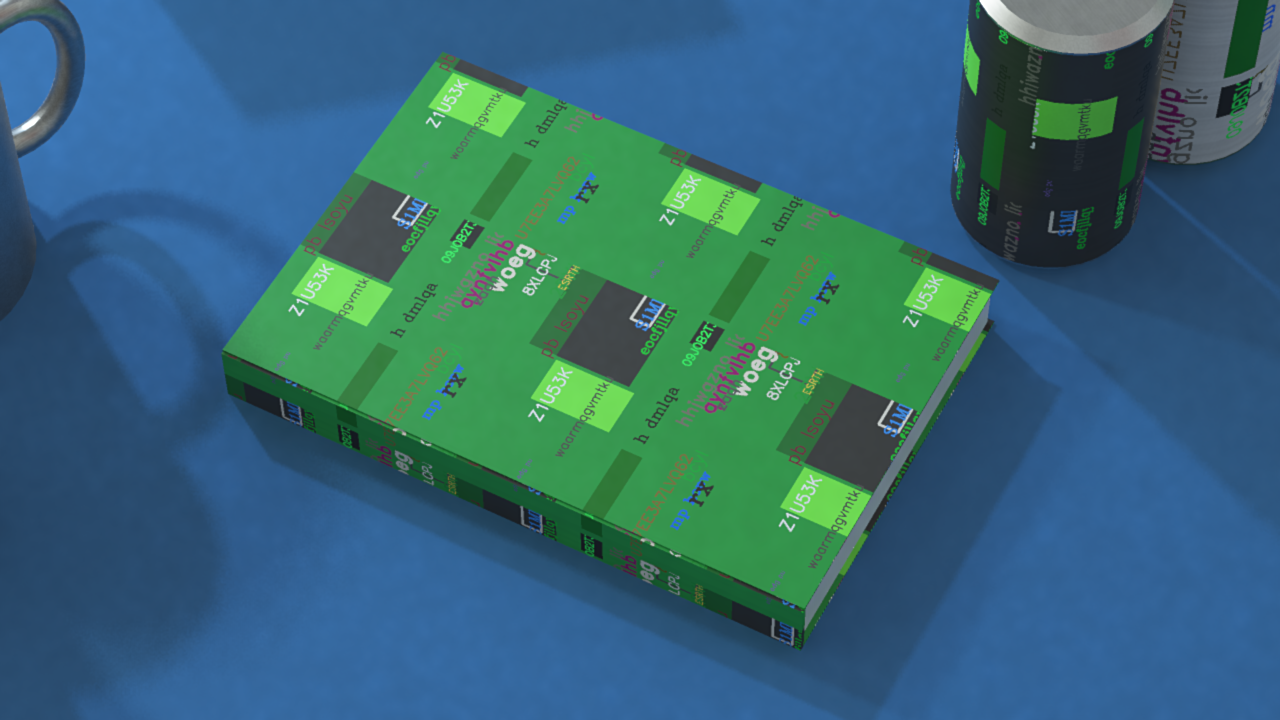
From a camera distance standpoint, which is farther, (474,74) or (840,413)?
(474,74)

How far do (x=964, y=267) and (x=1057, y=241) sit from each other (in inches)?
1.42

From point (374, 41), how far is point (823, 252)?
0.20m

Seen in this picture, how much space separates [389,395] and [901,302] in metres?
0.17

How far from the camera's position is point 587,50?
1319 mm

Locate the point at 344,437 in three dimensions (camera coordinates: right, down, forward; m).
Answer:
(-0.099, 0.026, 1.213)

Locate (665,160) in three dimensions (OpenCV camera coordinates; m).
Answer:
(0.009, -0.069, 1.257)

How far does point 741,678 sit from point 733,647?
0.47 inches

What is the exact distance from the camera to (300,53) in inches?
51.91

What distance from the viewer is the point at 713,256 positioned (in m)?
1.23

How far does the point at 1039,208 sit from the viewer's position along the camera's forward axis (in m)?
1.23

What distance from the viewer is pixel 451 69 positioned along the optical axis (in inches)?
50.47

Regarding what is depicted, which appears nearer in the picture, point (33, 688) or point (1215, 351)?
point (33, 688)

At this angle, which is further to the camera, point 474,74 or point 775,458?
point 474,74

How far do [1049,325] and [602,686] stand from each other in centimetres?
20.9

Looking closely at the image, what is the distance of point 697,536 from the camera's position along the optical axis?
1.17 m

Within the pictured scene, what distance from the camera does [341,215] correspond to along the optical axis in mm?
1244

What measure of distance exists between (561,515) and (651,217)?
121 mm

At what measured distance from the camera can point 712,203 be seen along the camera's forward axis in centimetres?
124.6

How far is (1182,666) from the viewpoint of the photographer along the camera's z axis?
1166 millimetres

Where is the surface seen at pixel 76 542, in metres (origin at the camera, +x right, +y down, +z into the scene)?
(-0.185, 0.060, 1.196)
